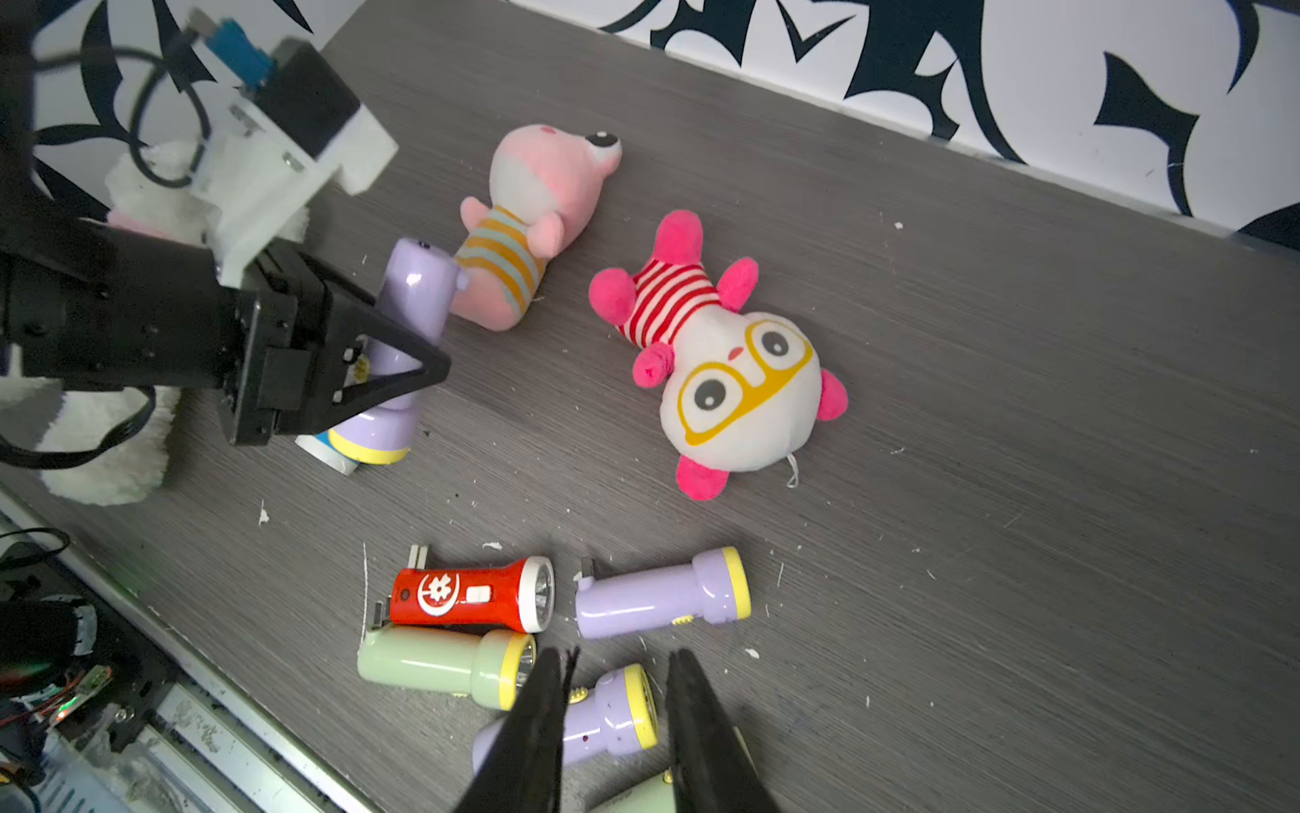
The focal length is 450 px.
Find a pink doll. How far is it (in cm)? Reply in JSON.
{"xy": [751, 391], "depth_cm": 30.5}
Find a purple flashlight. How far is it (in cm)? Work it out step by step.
Location: (647, 599)
Endpoints: (575, 601), (747, 583)
Size in pixels = √((747 - 575)² + (601 - 583)²) = 173 px
Real size ≈ 11.9 cm
Depth = focal length · real size / size in pixels = 450 · 11.9 / 173 = 31.0 cm
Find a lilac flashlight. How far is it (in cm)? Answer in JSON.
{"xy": [426, 278], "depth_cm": 24.6}
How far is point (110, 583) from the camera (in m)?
0.38
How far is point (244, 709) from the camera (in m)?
0.34
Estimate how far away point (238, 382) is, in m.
0.19
